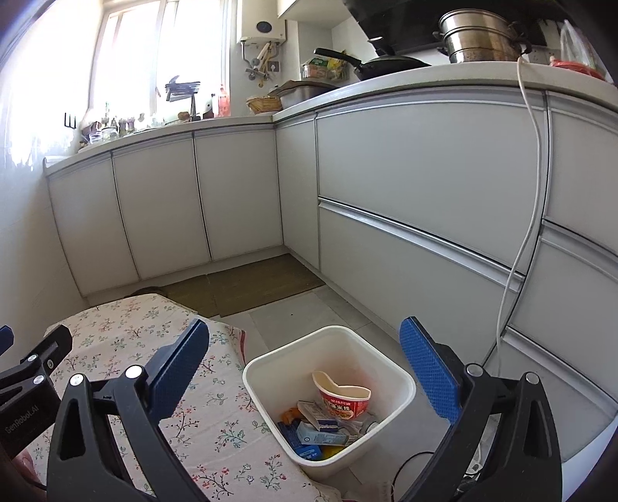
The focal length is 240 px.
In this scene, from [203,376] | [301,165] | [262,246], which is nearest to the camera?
[203,376]

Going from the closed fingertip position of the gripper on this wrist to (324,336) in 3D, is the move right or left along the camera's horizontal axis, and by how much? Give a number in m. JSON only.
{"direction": "right", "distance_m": 0.039}

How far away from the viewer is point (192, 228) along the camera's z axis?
104.8 centimetres

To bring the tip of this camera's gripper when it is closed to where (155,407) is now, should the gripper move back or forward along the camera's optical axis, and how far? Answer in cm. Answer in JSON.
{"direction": "back", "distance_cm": 7.3}

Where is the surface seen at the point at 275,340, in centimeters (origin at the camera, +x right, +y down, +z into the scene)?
(-9.9, 29.0, 77.4)

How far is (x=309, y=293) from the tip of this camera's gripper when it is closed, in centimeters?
90.1

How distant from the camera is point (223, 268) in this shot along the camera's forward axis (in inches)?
47.95

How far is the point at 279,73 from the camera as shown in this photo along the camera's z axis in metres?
1.38

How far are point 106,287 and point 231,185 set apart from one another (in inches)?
33.39

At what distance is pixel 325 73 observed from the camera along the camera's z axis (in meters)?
1.17

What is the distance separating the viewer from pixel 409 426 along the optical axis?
43.8cm

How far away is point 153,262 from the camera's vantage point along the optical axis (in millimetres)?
1002

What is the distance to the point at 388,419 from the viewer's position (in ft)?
0.84

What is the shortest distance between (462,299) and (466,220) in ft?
0.55

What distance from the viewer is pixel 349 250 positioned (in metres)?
0.78

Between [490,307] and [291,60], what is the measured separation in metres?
1.74

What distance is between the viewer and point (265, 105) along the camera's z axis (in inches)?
40.73

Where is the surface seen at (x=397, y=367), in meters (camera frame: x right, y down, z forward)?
(0.153, 0.184, 0.338)

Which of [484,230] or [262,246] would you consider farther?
[262,246]

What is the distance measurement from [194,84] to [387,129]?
4.134 ft

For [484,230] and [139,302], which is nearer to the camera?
[484,230]

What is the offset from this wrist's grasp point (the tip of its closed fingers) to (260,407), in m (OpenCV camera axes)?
(-0.064, 0.185, 0.163)

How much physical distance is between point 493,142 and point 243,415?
59.6 centimetres

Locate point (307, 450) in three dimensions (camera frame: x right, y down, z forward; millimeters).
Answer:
(6, 392, 360)

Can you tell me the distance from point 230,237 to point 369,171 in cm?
79.5

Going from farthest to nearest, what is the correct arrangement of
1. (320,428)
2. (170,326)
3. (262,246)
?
(262,246) → (170,326) → (320,428)

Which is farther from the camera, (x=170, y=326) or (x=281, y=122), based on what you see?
(x=281, y=122)
